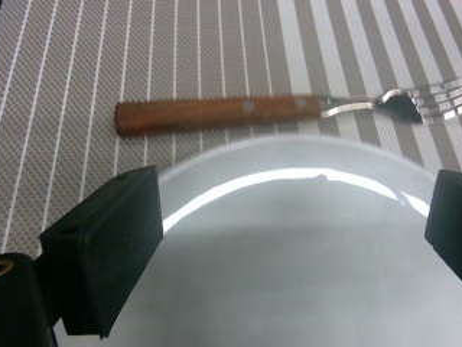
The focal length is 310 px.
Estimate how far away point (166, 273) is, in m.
0.121
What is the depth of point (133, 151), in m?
0.146
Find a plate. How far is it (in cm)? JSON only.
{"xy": [296, 263], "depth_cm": 13.3}
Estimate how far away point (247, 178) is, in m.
0.134
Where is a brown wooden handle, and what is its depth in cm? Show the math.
Position in the image: (175, 116)
Opposite edges: (115, 120), (320, 108)
Span in the image = sqrt((320 - 115)^2 + (120 - 108)^2) = 205 px
Physical span ≈ 10.0 cm
Depth = focal length * physical span / span in the image = 310 * 10.0 / 205 = 15.1 cm
